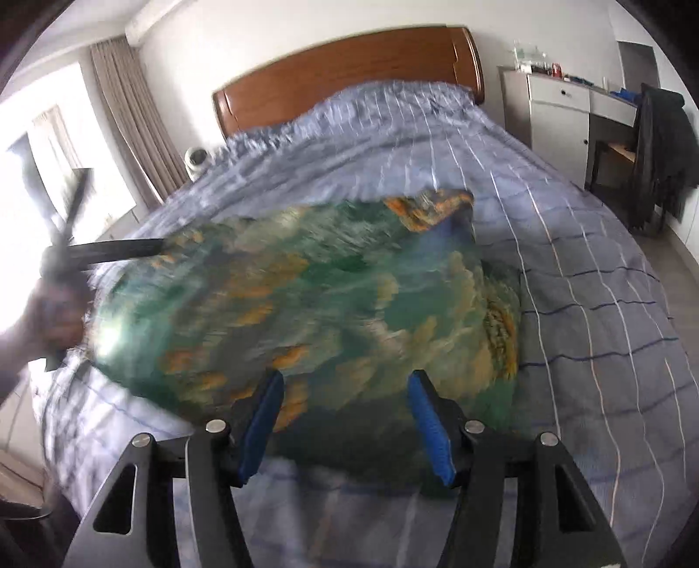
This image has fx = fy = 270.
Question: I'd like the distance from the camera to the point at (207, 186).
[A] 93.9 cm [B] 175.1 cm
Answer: A

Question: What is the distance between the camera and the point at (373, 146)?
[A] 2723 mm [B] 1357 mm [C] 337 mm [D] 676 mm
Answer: D

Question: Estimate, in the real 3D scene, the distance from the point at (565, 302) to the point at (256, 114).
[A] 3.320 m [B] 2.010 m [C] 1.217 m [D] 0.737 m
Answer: B

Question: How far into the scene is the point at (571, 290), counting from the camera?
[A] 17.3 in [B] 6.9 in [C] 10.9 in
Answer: B

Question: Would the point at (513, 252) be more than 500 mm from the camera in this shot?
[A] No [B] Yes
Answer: A

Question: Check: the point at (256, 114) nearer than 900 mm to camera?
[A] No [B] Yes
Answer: A

